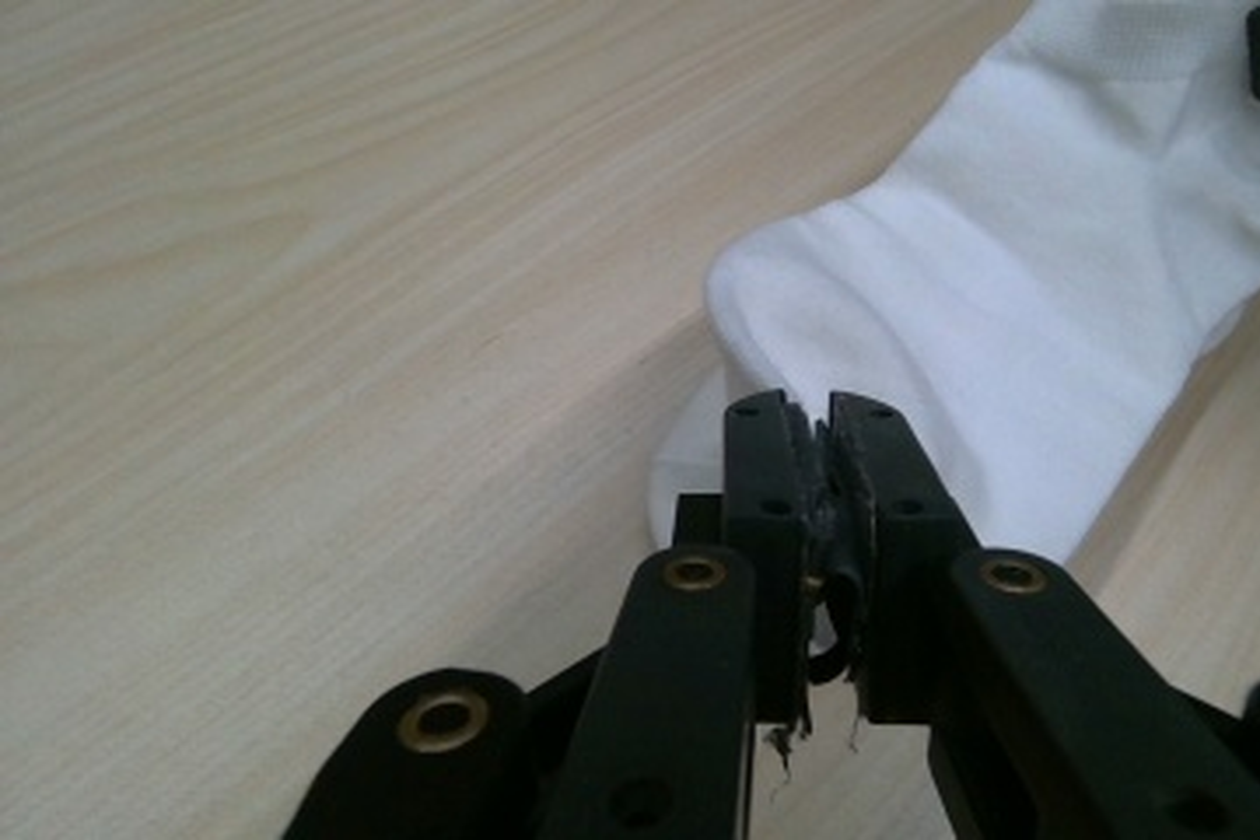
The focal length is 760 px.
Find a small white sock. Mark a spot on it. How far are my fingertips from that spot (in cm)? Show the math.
Where the fingertips would meet: pixel (807, 470), depth ≈ 11.4 cm
Small white sock: pixel (1006, 295), depth ≈ 16.6 cm
Ahead = object depth − fingertip depth = 16.6 − 11.4 = 5.2 cm
Right of the fingertips ≈ 4.8 cm
Down from the fingertips ≈ -3.5 cm
Total distance = √(ahead² + right² + down²) = √(5.2² + 4.8² + (-3.5)²) = 7.9 cm
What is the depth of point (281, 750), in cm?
13.0
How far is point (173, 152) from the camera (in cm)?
19.2
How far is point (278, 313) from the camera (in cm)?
17.3
